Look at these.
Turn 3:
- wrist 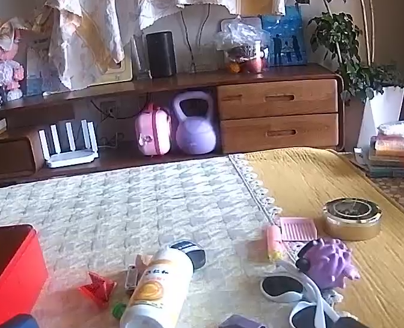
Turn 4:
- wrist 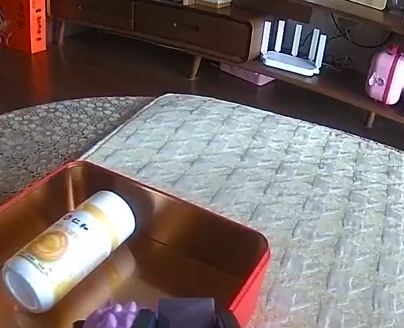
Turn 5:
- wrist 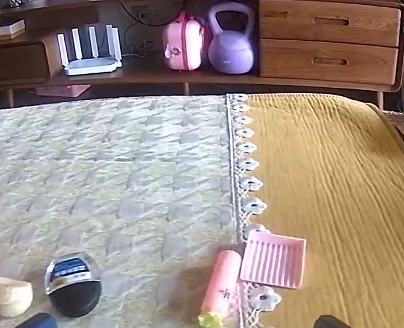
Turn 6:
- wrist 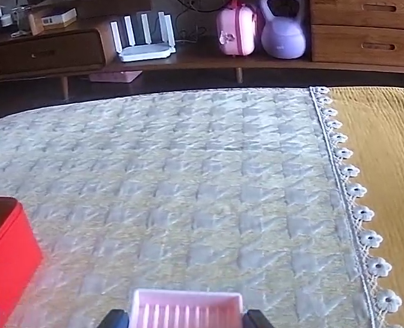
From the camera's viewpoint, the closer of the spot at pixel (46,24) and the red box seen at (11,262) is the red box seen at (11,262).
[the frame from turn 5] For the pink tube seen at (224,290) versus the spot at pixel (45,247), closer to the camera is the pink tube seen at (224,290).
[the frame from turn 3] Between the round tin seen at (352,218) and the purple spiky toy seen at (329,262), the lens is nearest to the purple spiky toy.
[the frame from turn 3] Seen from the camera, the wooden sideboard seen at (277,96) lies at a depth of 5.9 ft.
